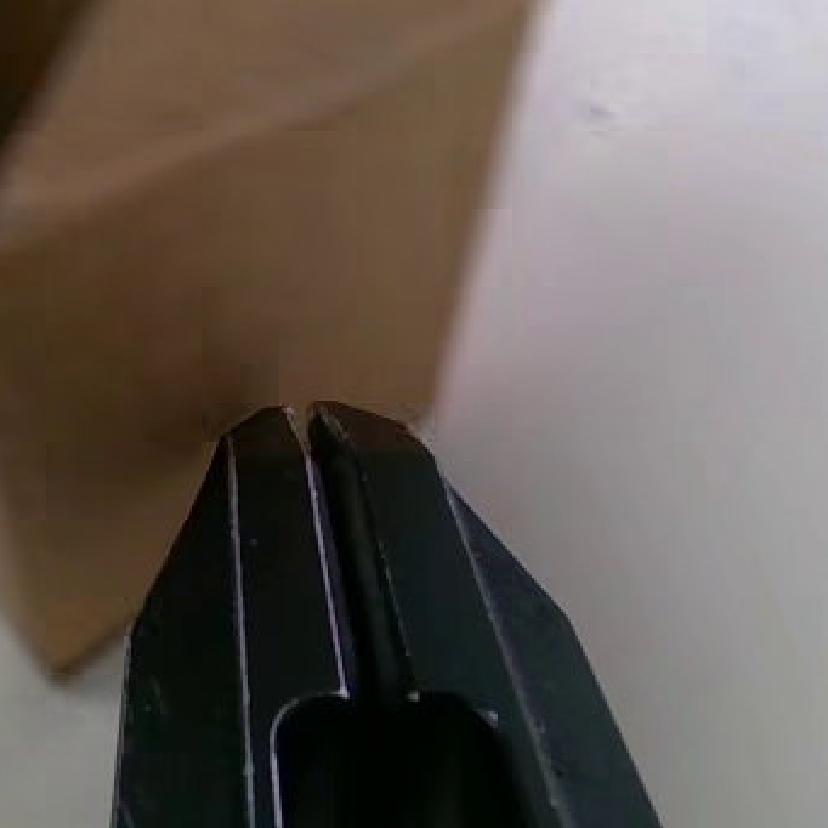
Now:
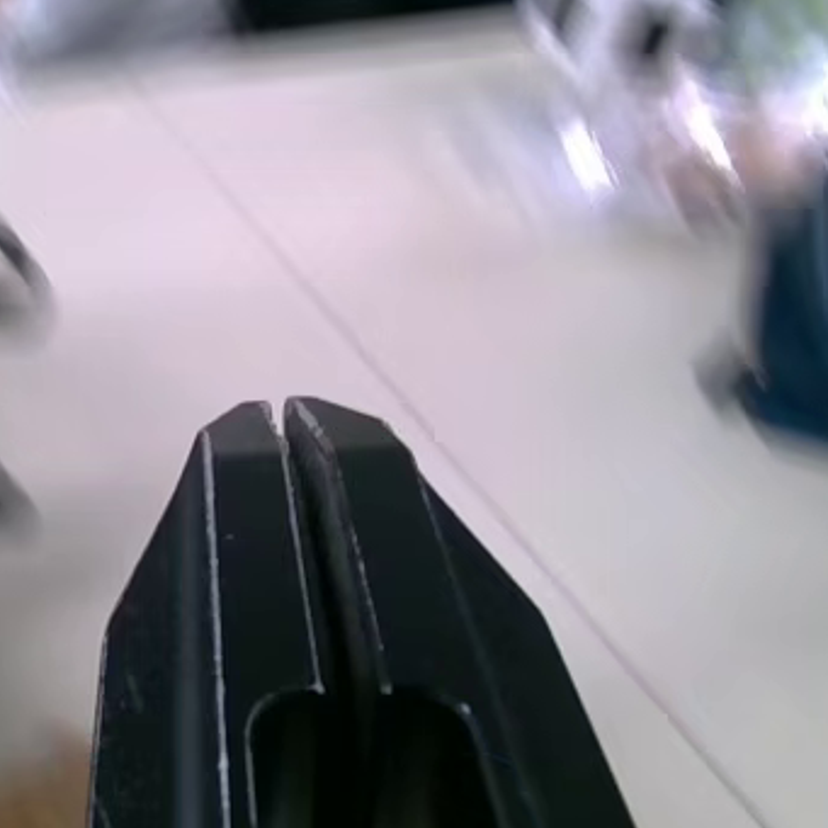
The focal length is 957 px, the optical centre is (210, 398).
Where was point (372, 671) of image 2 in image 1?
on the gripper
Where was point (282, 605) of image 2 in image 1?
on the gripper
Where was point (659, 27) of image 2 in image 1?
out of view
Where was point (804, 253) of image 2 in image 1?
out of view
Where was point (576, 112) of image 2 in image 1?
out of view
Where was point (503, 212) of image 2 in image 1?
out of view
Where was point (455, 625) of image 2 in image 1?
on the gripper
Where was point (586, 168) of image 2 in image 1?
out of view
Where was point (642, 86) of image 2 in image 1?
out of view
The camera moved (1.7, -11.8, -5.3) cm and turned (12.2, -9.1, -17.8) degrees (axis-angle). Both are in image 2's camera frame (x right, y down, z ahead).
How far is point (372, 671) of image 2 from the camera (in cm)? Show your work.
Match in image 1: it moves with the camera, so can't triangulate
Estimated depth ≈ 6.1 cm
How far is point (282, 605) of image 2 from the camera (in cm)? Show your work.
Match in image 1: it moves with the camera, so can't triangulate
Estimated depth ≈ 6.4 cm
